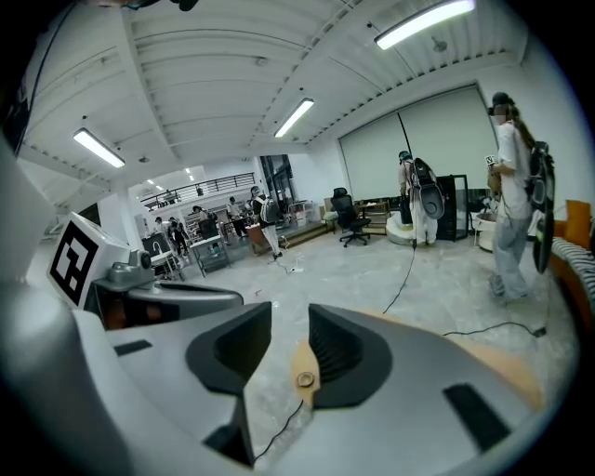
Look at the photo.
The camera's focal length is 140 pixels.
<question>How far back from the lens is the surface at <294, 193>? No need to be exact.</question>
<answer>530 cm.</answer>
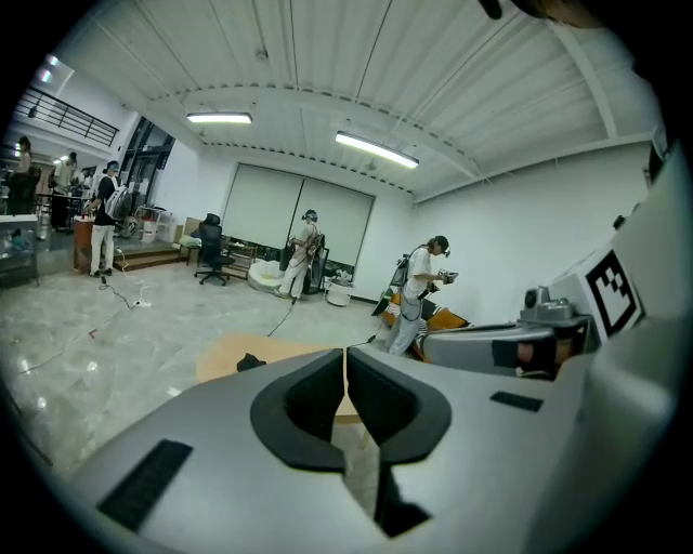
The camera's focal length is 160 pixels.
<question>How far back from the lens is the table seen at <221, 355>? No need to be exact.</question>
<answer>64 cm.</answer>
